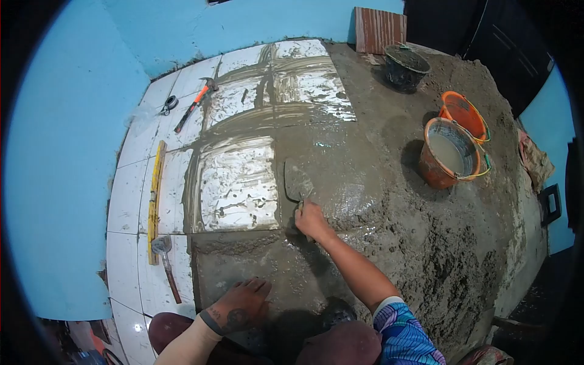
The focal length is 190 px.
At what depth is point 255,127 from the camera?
760mm

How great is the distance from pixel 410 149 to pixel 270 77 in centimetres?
78.0

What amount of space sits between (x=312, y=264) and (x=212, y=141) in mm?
647

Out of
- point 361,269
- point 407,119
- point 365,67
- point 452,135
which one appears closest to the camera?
point 361,269

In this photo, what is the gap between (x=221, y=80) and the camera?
93.0 centimetres

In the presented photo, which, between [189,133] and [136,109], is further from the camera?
[136,109]

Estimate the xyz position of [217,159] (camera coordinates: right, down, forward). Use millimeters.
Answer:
(-309, -101, 724)

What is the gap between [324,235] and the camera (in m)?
0.44

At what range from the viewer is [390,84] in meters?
0.87

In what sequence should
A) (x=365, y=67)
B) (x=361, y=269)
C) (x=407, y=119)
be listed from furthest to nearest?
(x=365, y=67) > (x=407, y=119) > (x=361, y=269)

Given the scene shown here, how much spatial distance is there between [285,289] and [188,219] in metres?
0.45

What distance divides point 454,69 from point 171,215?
1.79 meters

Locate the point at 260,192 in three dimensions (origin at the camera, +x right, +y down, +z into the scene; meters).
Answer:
(-0.115, 0.030, 0.661)

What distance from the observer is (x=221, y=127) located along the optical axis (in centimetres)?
78.2

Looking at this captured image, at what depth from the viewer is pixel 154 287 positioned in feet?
1.80

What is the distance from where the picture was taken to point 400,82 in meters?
0.77

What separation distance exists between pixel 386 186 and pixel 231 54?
126.2cm

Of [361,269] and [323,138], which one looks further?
[323,138]

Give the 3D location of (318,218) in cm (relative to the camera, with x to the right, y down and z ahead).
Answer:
(6.5, 8.9, 48.2)

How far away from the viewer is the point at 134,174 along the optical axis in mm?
764

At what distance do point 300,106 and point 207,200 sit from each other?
55.8cm

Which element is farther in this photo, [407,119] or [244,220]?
[407,119]

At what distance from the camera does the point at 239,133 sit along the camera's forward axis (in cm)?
76.0
